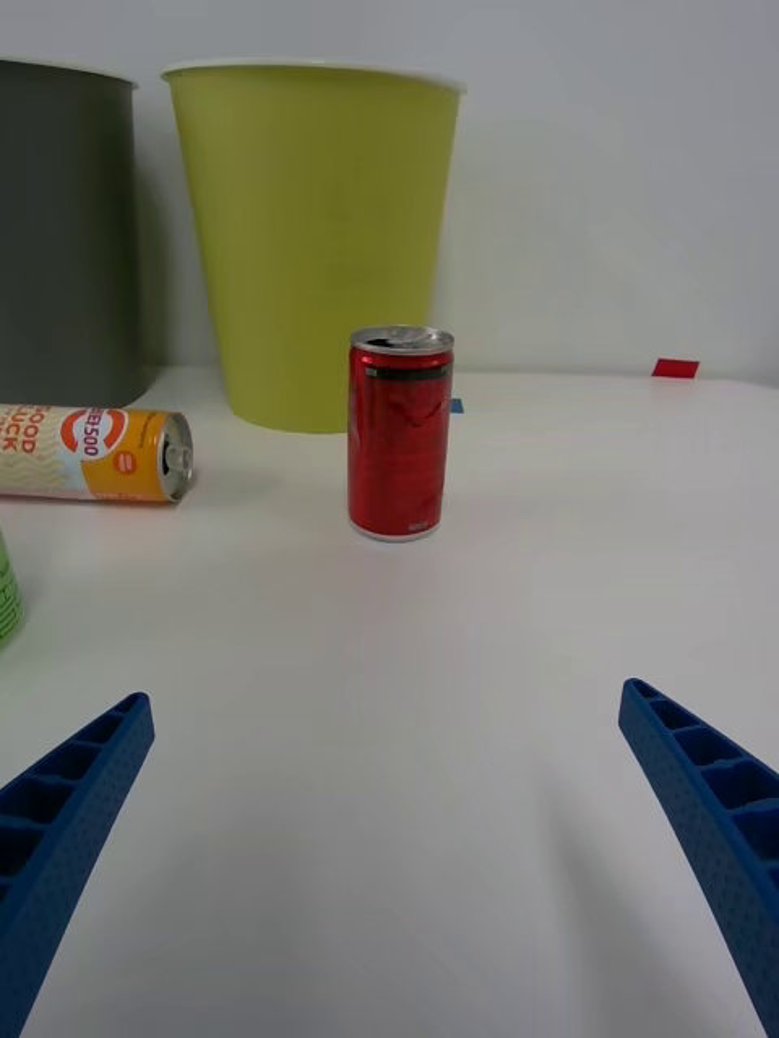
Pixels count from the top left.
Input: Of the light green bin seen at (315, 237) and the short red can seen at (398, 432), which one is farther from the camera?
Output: That would be the light green bin.
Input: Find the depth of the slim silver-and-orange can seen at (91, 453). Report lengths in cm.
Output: Its depth is about 34.6 centimeters.
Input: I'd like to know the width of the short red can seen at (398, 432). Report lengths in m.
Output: roughly 0.051 meters
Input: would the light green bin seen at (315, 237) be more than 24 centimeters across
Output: No
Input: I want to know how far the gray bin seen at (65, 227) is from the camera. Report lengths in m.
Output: I'd estimate 0.432 meters.
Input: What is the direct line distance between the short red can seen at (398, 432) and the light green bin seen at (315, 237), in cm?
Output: Around 17.9 centimeters.
